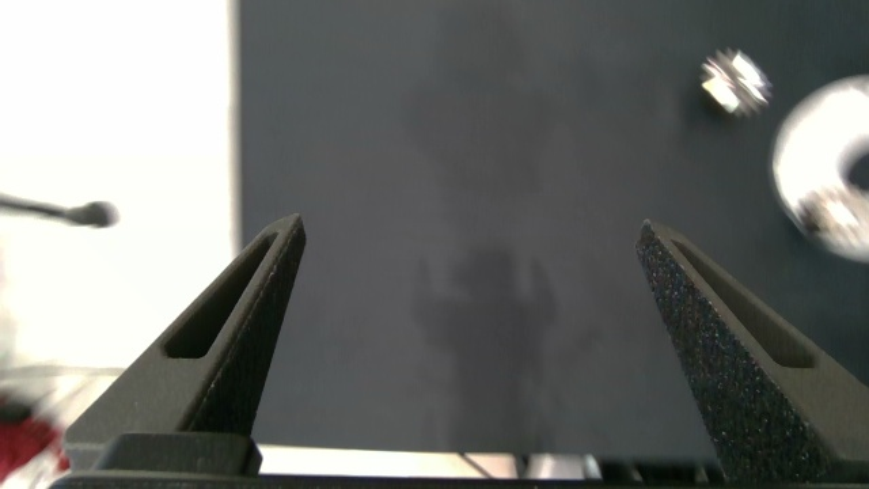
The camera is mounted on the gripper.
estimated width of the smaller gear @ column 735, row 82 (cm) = 4
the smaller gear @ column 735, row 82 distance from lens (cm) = 36
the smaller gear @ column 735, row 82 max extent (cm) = 6
